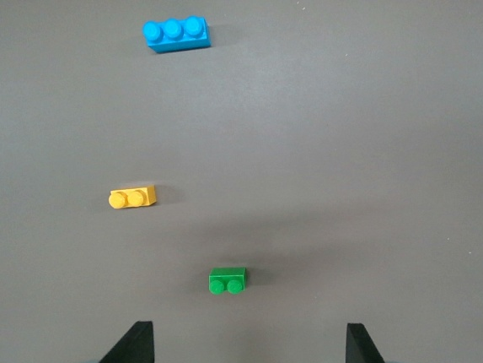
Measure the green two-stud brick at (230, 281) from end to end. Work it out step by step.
Real span ~ 6.3 cm
Edges: (209, 281), (245, 281)
Span in the image = 245 - 209 = 36 px
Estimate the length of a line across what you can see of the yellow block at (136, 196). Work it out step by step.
Real span ~ 7.5 cm
Edges: (108, 200), (155, 194)
Span in the image = sqrt((155 - 108)**2 + (200 - 194)**2) = 47 px
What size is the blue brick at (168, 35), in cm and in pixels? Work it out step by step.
Real span ~ 9.7 cm
Edges: (145, 38), (208, 30)
Span in the image = sqrt((208 - 145)**2 + (38 - 30)**2) = 64 px
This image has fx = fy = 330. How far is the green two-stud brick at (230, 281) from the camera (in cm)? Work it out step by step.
Distance from the camera = focal length * real span / span in the image = 330 * 6.3 / 36 = 57.8 cm
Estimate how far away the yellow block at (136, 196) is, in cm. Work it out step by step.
Distance from the camera = focal length * real span / span in the image = 330 * 7.5 / 47 = 52.7 cm
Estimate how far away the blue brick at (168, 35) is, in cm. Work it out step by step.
Distance from the camera = focal length * real span / span in the image = 330 * 9.7 / 64 = 50.0 cm
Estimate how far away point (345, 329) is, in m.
0.648
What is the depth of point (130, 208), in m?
0.592
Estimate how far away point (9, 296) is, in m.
0.622
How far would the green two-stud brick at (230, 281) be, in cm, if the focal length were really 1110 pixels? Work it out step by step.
Distance from the camera = focal length * real span / span in the image = 1110 * 6.3 / 36 = 194.2 cm
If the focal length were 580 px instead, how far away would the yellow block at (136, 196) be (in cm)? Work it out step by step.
Distance from the camera = focal length * real span / span in the image = 580 * 7.5 / 47 = 92.6 cm
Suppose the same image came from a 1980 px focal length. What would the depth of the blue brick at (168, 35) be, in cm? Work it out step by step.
Distance from the camera = focal length * real span / span in the image = 1980 * 9.7 / 64 = 300.1 cm
